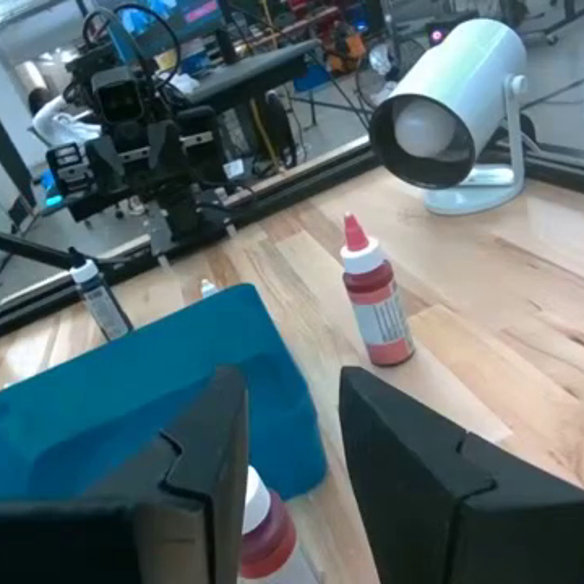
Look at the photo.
To grasp the red-tipped bottle at (369, 283), the jaws have to slide right.
Distance from the fingertips to the blue bin at (59, 429): 0.413 metres.
Laterally, the big white cylinder lies away from the gripper tips by 0.172 metres right.
In the wrist view, the vertical jog that puts the tool tip in line with the big white cylinder is 0.059 metres up.
Only counting the approach direction, the red-tipped bottle at (369, 283) is forward of the fingertip plane by 0.245 metres.
